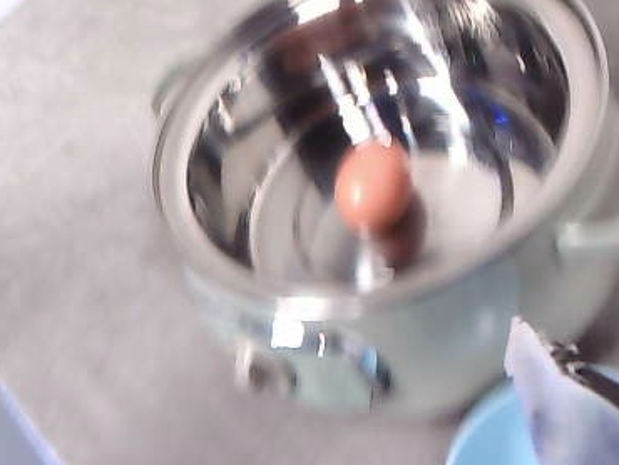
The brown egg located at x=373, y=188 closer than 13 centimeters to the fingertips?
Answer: nope
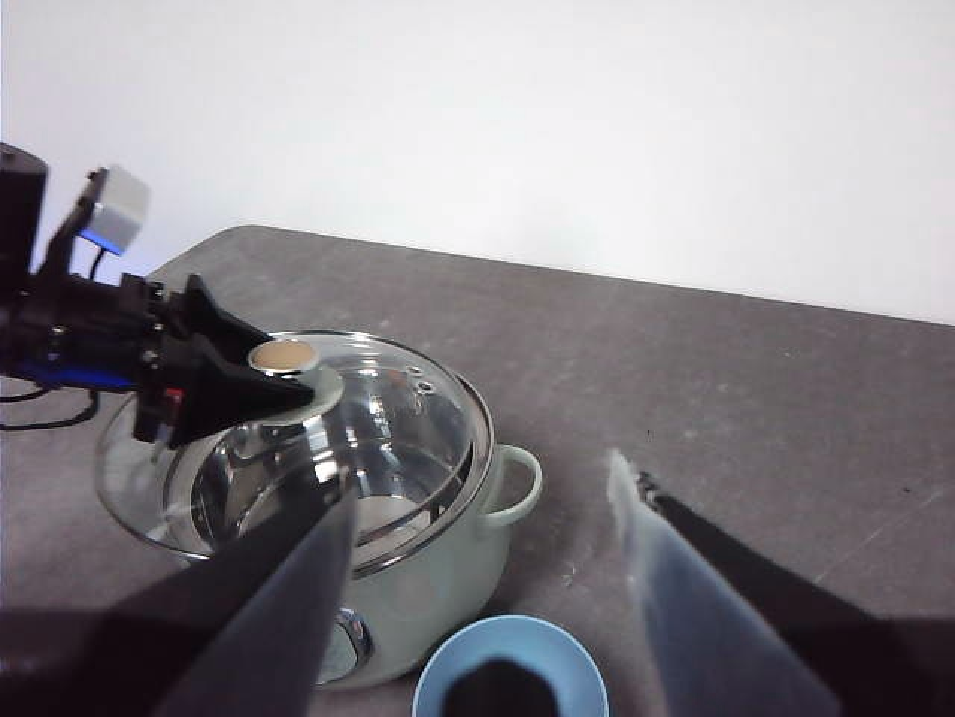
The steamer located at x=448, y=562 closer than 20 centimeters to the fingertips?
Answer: nope
